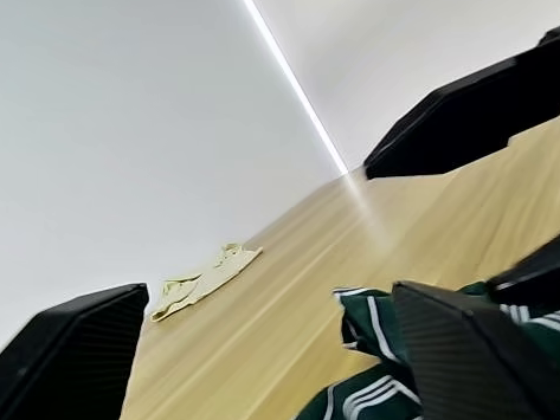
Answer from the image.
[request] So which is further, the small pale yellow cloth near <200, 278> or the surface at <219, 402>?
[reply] small pale yellow cloth near <200, 278>
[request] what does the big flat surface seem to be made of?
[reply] it looks like light wood, or something with a wood-grain finish.
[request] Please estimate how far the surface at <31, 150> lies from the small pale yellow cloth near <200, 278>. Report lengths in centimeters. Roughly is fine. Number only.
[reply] 37
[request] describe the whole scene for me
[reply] the camera is tilted, looking across a light brown wood-look surface with a plain pale grey-white background and a bright line of light behind it. a crumpled pale yellow cloth lies toward the left, and a dark green cloth with white stripes is bunched up at the bottom right. black gripper parts stick in from the bottom and the right side.
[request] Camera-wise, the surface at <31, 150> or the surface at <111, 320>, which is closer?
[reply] surface at <111, 320>
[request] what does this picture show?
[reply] a tilted view of a wood-look surface with a pale yellow cloth and a dark green cloth with white stripes on it, with black gripper parts at the edges.
